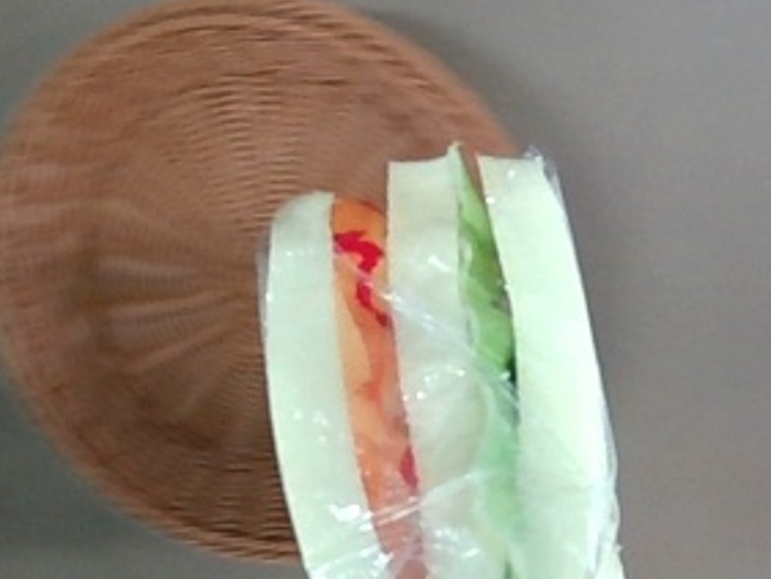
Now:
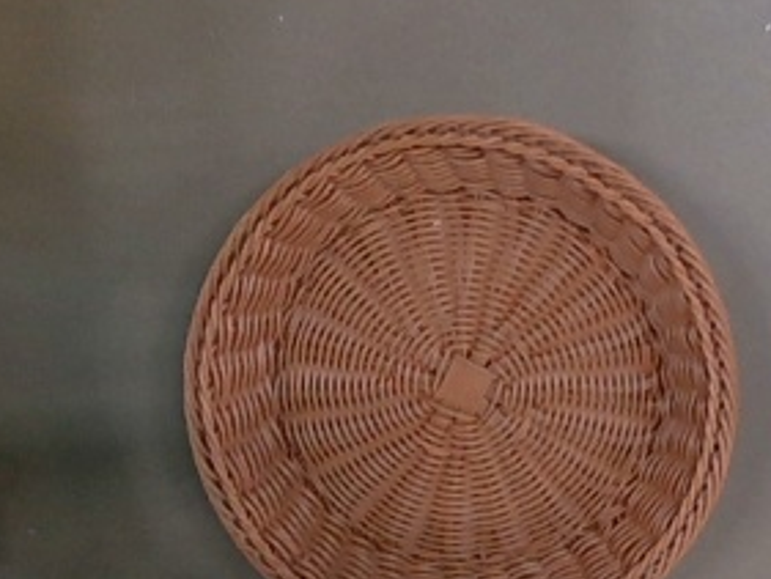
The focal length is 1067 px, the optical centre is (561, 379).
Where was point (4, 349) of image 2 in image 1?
out of view
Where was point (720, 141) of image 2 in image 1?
[551, 19]
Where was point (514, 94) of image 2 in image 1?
out of view
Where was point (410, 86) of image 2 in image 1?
out of view
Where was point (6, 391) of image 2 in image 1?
out of view
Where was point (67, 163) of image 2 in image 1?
out of view
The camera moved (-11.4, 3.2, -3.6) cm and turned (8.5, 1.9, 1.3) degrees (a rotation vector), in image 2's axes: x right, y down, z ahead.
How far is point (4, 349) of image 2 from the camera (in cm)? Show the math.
Same point in image 1: out of view, so can't triangulate
Depth ≈ 61.2 cm
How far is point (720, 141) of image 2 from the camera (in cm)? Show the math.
Same point in image 1: (551, 19)
Lens distortion: small
With the camera's turn undone = (551, 19) rotated by (-8.5, -1.9, -1.3) degrees = (510, 189)
Parallax in x = 510 − 720 = -210 px
Pixels from centre = 510 − 561 = -51 px
Depth = (focal length × move right − pixels from centre × move ahead) / parallax = (1067 × (-11.4) − (-51) × (-3.6)) / (-210) = (-12163.8 − 183.6) / (-210) = -12347.4 / (-210) = 58.8 cm
